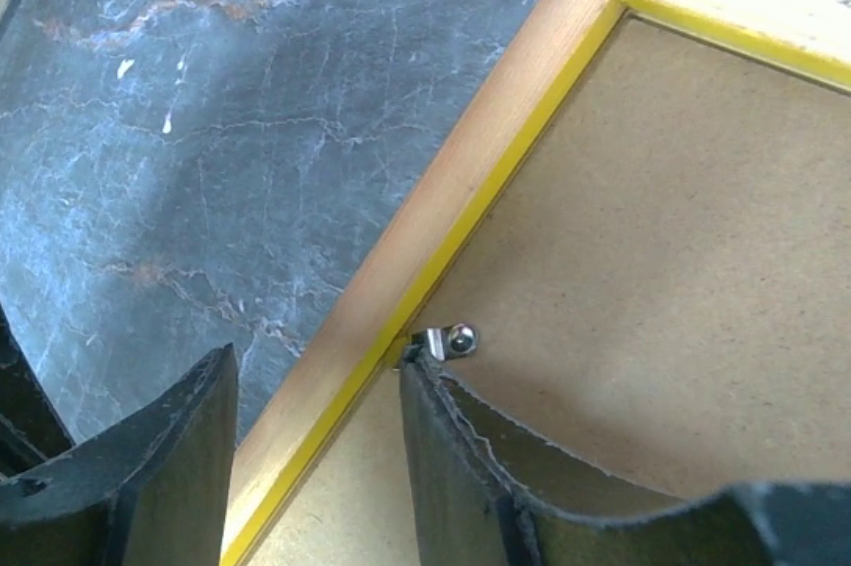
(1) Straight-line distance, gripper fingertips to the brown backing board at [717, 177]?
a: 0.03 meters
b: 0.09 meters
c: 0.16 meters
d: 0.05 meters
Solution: b
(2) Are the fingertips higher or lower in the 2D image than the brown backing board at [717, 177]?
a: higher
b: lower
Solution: b
